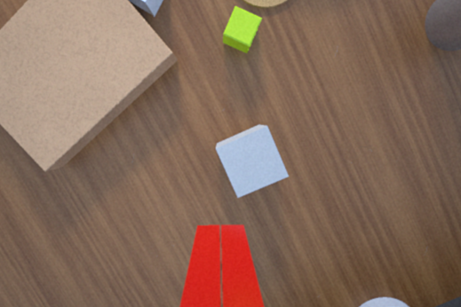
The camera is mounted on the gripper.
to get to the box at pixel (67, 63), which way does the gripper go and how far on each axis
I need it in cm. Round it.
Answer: 17 cm to the left, then 14 cm up, then 13 cm forward
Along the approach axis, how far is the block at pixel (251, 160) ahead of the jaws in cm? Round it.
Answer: 11 cm
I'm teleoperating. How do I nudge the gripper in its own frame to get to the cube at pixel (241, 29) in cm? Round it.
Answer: 2 cm to the right, then 17 cm up, then 13 cm forward
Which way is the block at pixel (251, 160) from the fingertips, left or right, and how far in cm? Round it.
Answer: 3 cm to the right
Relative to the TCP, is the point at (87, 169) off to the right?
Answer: no
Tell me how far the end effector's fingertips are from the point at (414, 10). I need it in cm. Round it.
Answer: 34 cm
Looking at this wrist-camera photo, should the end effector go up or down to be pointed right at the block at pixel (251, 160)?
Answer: up
